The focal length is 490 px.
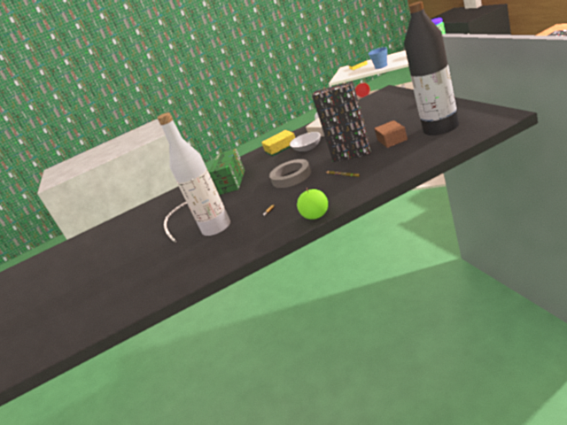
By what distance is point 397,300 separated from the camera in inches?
80.22

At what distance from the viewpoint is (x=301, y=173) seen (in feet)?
4.157

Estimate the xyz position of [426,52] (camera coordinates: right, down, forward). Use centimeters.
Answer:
(32.8, -36.7, 113.9)

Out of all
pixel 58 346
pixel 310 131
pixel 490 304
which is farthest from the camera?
pixel 490 304

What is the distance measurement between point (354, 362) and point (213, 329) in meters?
0.736

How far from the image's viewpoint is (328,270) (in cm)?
237.4

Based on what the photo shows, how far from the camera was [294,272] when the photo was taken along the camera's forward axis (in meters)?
2.455

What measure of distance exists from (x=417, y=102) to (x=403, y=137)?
94 mm

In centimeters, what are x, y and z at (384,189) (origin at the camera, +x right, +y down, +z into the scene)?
(22.2, -5.2, 109.5)

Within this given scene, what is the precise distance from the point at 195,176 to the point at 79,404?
154.7 cm

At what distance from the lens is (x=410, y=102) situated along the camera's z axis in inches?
58.88

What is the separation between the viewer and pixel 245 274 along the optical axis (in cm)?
102.9

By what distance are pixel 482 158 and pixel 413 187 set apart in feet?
2.259

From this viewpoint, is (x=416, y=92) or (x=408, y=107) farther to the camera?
(x=408, y=107)

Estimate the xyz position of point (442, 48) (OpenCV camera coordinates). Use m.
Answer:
(0.367, -0.380, 1.148)

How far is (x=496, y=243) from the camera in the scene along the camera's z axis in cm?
183.0

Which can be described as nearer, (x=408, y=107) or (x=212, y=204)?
(x=212, y=204)

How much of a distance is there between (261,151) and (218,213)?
1.479 ft

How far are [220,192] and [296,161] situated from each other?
0.760 feet

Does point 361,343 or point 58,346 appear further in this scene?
point 361,343

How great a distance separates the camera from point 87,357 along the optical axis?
3.154 feet

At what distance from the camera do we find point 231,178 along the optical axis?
1.352 meters

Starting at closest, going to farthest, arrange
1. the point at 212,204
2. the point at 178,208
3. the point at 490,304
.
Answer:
the point at 212,204 → the point at 178,208 → the point at 490,304
